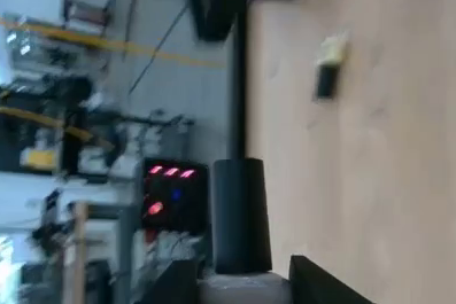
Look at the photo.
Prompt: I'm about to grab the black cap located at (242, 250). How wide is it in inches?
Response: roughly 0.6 inches

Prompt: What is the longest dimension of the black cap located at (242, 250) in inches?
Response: roughly 1.2 inches

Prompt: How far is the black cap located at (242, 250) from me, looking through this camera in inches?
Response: roughly 3.8 inches

